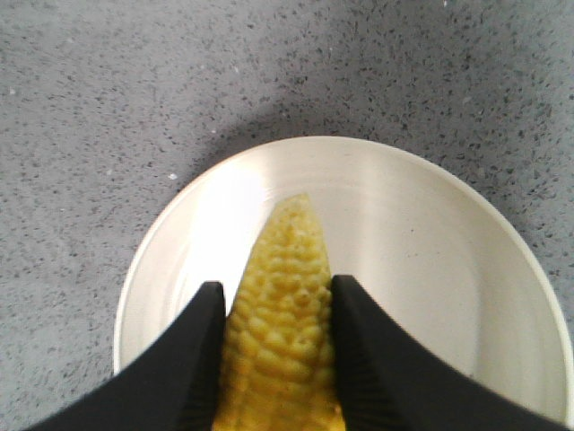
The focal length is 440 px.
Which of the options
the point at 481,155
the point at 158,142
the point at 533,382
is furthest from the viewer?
the point at 158,142

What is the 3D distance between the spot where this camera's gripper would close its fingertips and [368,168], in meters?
0.091

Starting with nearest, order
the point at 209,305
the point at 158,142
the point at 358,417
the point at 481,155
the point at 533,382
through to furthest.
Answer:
the point at 358,417 < the point at 209,305 < the point at 533,382 < the point at 481,155 < the point at 158,142

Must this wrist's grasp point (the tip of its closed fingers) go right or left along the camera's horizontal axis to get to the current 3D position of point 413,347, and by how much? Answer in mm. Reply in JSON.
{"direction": "right", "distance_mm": 24}

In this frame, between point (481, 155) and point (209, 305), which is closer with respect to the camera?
point (209, 305)

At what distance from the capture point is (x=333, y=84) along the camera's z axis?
0.727 ft

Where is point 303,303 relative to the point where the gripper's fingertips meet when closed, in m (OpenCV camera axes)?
(0.005, -0.006, -0.022)

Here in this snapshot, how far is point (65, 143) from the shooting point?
0.261 m

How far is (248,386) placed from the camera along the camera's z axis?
7.0 cm

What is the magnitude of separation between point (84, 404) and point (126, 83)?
219 mm

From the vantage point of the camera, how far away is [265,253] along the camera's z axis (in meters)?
0.109

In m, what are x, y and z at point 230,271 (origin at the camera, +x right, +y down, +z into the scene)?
(-0.024, 0.038, 0.218)

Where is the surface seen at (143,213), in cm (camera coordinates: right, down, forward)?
(-7.4, 1.0, 24.4)

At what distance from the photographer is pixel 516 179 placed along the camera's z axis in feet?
0.647

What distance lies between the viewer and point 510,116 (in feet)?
0.656

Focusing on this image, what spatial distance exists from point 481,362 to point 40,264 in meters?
0.236

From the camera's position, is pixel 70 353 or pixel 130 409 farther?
pixel 70 353

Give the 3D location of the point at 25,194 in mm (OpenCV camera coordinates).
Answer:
(-151, 0, 266)

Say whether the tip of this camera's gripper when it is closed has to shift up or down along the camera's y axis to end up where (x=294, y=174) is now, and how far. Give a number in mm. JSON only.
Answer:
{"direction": "up", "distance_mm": 39}

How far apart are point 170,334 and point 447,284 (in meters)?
0.141

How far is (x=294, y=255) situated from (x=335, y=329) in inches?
0.81

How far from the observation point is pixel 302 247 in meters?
0.108

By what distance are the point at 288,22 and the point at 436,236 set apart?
13.0 centimetres

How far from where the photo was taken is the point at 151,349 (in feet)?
0.263

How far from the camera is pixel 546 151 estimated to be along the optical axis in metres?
0.195

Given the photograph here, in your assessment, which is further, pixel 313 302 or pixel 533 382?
pixel 533 382

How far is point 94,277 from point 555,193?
234 millimetres
